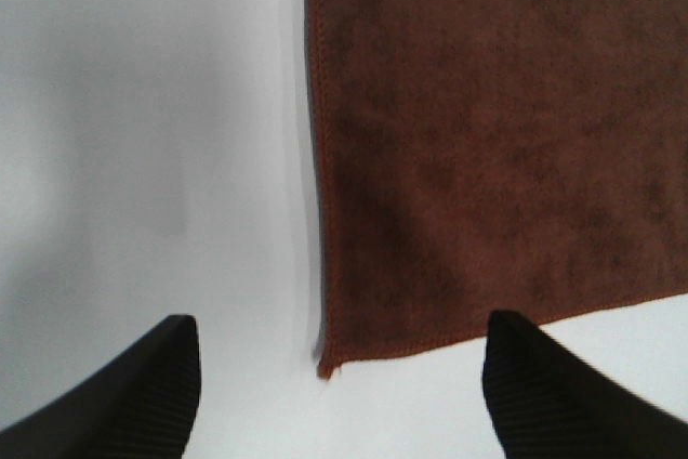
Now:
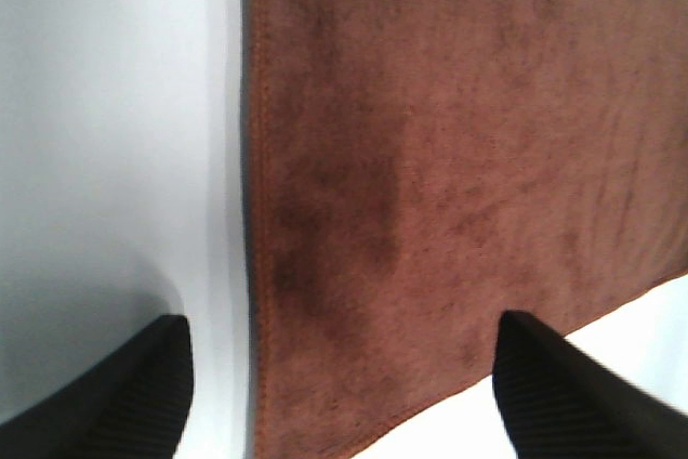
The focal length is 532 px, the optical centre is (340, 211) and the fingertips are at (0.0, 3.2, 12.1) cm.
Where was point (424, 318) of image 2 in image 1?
[483, 241]
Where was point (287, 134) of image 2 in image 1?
[340, 61]
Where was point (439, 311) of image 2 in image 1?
[500, 237]
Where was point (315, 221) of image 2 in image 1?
[368, 135]
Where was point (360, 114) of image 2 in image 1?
[403, 49]
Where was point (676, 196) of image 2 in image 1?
out of view
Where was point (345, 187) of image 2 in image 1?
[394, 109]
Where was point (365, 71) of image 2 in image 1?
[405, 16]
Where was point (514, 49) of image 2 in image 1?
[555, 0]
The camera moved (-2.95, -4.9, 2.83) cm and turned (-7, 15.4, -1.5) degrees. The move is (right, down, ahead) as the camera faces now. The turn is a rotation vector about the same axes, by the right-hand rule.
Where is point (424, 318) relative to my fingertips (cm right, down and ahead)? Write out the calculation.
Same point in image 1: (483, 241)
Lens distortion: small
Corrected for the turn = (483, 241) rotated by (7, -15.4, 1.5) degrees = (337, 177)
Shift in y = 177 - 318 = -141 px
Pixels from centre = 177 - 211 = -34 px
Depth = (focal length * move down - pixels from centre * move ahead) / shift = (532 * (-4.9) - (-34) * 2.83) / (-141) = (-2606.8 - (-96.22)) / (-141) = -2510.58 / (-141) = 17.8 cm
Right of the camera = (x - centre x) * depth / focal length = (424 - 340) * 17.8 / 532 = 2.8 cm
Down from the camera = (y - centre y) * depth / focal length = (318 - 211) * 17.8 / 532 = 3.6 cm
From the fingertips = (right, down, depth) - fingertips = (2.8, 3.6, 17.8) - (0.0, 3.2, 12.1) = (2.8, 0.4, 5.7) cm
Between the fingers? no
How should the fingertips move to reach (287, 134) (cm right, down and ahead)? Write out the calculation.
Same point in image 1: (340, 61)
Lens distortion: small
Corrected for the turn = (340, 61) rotated by (7, -15.4, 1.5) degrees = (195, -21)
Shift in y = -21 - 134 = -155 px
Pixels from centre = -21 - 211 = -232 px
Depth = (focal length * move down - pixels from centre * move ahead) / shift = (532 * (-4.9) - (-232) * 2.83) / (-155) = (-2606.8 - (-656.56)) / (-155) = -1950.24 / (-155) = 12.6 cm
Right of the camera = (x - centre x) * depth / focal length = (287 - 340) * 12.6 / 532 = -1.3 cm
Down from the camera = (y - centre y) * depth / focal length = (134 - 211) * 12.6 / 532 = -1.8 cm
From the fingertips = (right, down, depth) - fingertips = (-1.3, -1.8, 12.6) - (0.0, 3.2, 12.1) = (-1.3, -5.0, 0.5) cm
Between the fingers? no
